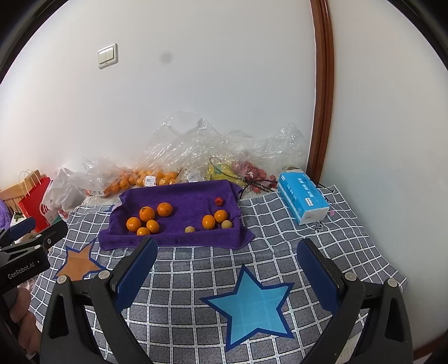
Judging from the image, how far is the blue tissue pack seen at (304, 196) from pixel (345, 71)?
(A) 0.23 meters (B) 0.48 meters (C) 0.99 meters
(B)
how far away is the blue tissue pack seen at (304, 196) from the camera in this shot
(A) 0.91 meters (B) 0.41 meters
(B)
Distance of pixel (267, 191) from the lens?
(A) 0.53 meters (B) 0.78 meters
(A)
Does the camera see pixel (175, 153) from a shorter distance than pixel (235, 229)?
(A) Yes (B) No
(B)
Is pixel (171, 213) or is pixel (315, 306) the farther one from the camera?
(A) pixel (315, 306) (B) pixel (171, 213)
(B)
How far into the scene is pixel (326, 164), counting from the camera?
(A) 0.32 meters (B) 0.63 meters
(B)
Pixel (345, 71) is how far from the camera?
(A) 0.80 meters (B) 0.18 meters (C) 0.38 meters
(C)
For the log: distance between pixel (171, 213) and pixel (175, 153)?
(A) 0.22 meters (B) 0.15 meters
(A)
